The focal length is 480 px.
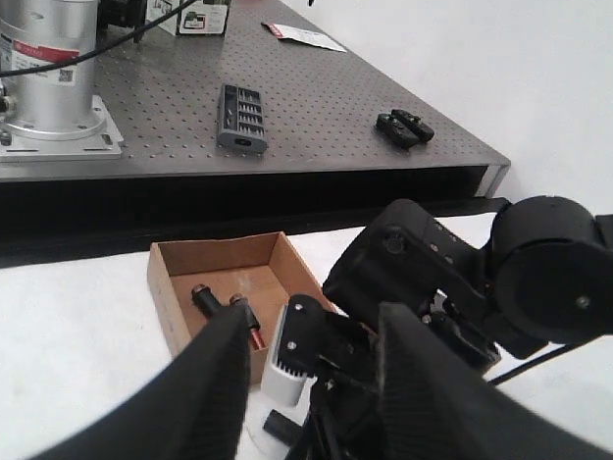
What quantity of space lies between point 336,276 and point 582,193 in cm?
72.5

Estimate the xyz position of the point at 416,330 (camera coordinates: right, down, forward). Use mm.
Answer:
(23, 21, 101)

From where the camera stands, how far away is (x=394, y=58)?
45.49 inches

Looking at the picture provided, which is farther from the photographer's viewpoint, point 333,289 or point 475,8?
point 475,8

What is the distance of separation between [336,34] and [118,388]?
3.799ft

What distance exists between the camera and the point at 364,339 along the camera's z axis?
0.948 ft

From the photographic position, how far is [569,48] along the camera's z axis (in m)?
0.817

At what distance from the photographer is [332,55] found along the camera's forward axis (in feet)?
3.900

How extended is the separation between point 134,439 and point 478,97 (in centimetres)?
103.5

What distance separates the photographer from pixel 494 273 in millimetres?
262

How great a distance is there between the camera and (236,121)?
690 millimetres

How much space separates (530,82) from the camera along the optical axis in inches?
34.88

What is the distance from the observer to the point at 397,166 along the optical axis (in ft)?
2.570

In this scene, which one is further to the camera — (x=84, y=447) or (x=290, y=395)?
(x=290, y=395)

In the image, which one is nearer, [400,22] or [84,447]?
[84,447]

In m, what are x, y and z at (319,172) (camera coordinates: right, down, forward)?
(0.018, -0.084, 0.696)

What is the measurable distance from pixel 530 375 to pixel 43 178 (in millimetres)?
571

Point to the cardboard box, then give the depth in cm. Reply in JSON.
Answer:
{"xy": [162, 298], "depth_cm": 46.2}
